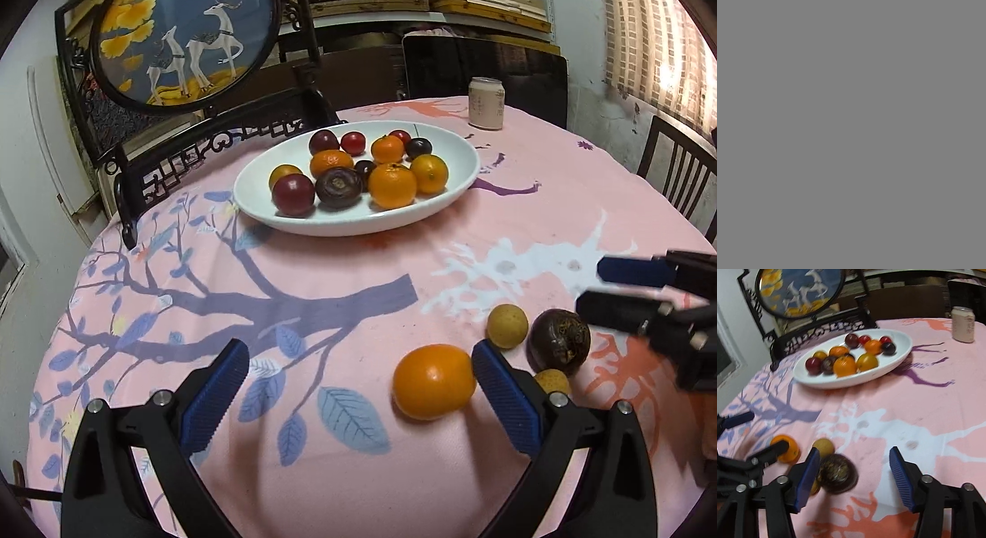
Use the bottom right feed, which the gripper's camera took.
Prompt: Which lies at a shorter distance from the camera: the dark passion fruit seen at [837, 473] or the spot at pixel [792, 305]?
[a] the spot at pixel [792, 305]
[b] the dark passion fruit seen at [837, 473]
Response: [b]

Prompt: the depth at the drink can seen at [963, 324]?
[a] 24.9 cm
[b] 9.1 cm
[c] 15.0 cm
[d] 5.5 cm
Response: [a]

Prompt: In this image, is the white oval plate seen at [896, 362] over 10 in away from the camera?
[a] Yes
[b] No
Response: [b]

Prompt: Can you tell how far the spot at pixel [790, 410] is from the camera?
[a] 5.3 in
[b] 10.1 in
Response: [b]

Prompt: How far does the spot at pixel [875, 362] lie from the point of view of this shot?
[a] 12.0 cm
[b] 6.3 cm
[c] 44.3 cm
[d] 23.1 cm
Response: [d]

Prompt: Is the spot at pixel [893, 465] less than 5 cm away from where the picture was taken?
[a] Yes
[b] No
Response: [b]

